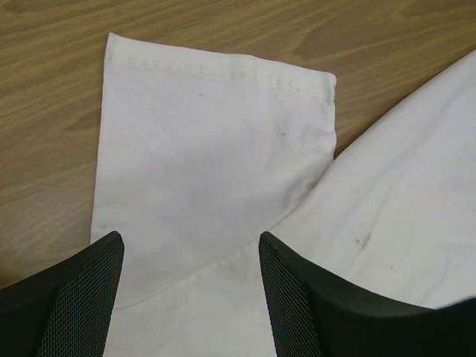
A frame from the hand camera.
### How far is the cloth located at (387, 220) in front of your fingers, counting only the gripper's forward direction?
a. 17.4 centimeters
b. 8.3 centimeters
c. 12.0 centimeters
b

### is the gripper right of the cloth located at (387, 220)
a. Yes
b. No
b

